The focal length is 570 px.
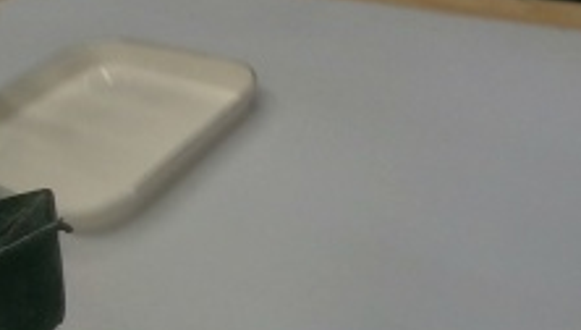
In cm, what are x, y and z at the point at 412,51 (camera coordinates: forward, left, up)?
(38.0, -8.0, 7.5)

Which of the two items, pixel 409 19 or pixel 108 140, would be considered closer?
pixel 108 140

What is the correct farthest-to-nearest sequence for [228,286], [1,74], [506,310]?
[1,74]
[228,286]
[506,310]

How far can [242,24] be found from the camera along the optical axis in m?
0.439

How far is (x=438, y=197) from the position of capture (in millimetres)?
263

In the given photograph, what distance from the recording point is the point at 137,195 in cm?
25.9

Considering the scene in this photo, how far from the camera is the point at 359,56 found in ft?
1.253

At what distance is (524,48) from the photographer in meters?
0.369

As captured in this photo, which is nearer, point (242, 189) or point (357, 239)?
point (357, 239)

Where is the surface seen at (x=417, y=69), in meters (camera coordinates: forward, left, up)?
(0.360, -0.079, 0.060)

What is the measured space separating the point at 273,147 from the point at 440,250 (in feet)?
0.359

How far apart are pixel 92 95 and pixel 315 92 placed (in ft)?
0.474

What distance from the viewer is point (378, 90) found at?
13.58 inches

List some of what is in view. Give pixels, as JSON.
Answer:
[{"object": "tray", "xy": [174, 142]}]

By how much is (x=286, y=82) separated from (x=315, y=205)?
0.119m

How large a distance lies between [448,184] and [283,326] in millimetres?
108

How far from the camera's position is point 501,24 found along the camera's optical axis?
1.312ft

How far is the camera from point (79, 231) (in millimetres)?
260
